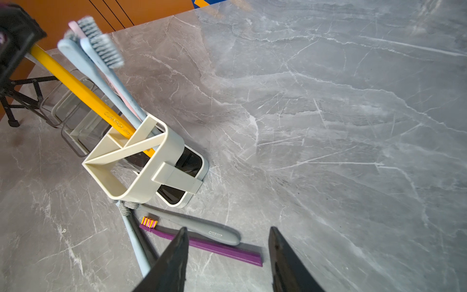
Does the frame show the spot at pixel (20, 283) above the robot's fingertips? No.
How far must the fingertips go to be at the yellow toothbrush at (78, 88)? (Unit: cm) Estimated at 16.8 cm.
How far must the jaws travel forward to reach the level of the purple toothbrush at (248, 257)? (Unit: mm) 55 mm from the fingertips.
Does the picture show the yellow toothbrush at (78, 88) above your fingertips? Yes.
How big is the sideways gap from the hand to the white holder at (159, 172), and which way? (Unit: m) Approximately 0.068 m to the left.
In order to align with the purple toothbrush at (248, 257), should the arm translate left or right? Right.
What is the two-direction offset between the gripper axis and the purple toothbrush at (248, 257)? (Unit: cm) Shift 2.3 cm to the right and 11.3 cm down.
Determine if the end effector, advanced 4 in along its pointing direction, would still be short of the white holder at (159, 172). No
